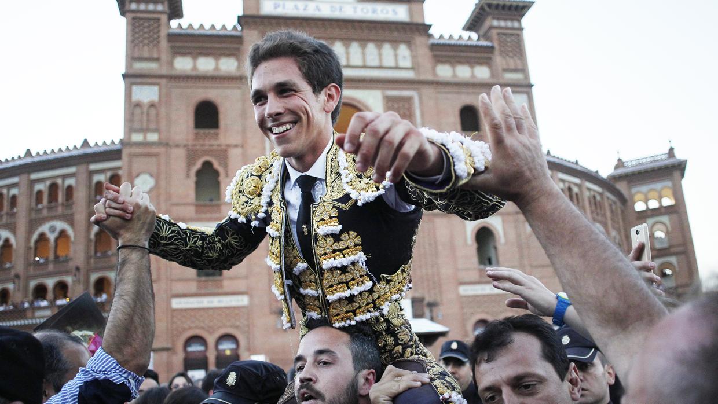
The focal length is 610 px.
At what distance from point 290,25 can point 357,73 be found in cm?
316

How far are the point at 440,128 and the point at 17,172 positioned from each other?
822 inches

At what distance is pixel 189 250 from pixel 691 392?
2147 millimetres

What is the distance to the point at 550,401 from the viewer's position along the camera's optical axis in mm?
2465

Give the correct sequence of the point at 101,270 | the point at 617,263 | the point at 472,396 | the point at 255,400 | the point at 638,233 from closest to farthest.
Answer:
the point at 617,263 → the point at 638,233 → the point at 255,400 → the point at 472,396 → the point at 101,270

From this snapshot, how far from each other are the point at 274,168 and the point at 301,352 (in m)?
0.82

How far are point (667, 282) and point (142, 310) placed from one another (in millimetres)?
41397

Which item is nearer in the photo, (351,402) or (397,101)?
(351,402)

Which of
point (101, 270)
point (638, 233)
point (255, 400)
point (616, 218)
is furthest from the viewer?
point (616, 218)

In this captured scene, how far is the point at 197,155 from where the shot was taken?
2247cm

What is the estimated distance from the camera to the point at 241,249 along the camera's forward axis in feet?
9.23

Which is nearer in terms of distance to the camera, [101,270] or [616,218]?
[101,270]

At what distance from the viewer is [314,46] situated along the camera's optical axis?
8.30 feet

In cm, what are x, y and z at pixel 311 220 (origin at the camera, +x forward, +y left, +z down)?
(246, 19, 7)

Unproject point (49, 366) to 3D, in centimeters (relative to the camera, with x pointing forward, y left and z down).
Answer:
(283, 144, 76)

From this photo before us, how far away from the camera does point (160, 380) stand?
63.9ft

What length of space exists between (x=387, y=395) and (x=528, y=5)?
26661mm

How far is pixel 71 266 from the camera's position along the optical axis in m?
27.9

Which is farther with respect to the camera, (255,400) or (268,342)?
(268,342)

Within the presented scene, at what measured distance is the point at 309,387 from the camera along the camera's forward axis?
252 cm

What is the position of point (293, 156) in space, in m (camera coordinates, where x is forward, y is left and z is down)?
(2.51, 0.27, -0.19)

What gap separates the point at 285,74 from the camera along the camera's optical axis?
2.44 m

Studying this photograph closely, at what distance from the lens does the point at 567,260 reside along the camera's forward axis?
135 cm
